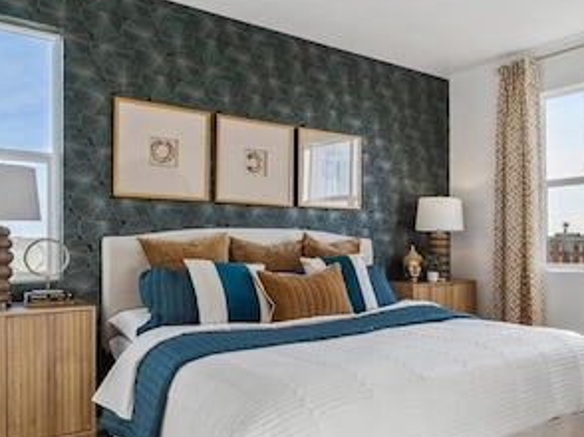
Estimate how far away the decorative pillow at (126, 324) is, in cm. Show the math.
Edges: (147, 308), (126, 338)
Actual size ≈ 19.6 cm
Apparent size = √((147 − 126)² + (338 − 308)²) = 37 px
Focal length ≈ 570 px
Depth = focal length × actual size / apparent size = 570 × 19.6 / 37 = 301.9 cm
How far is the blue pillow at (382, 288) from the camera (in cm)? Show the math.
Edges: (374, 264), (389, 305)
Actual size ≈ 28.2 cm
Apparent size = √((389 − 374)² + (305 − 264)²) = 44 px
Depth = focal length × actual size / apparent size = 570 × 28.2 / 44 = 365.3 cm
